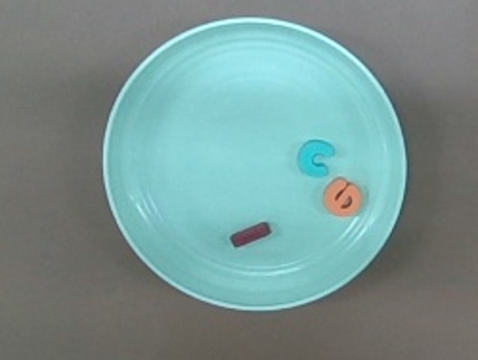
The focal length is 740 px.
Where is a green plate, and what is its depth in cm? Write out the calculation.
Position in the image: (211, 125)
Edge pixels: (104, 164), (406, 164)
Apparent size = 406 − 104 = 302 px
Real size ≈ 19.7 cm
Depth = focal length × real size ÷ apparent size = 740 × 19.7 ÷ 302 = 48.3 cm
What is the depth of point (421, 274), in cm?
53.4
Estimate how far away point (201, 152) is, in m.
0.502
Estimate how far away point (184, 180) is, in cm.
50.7
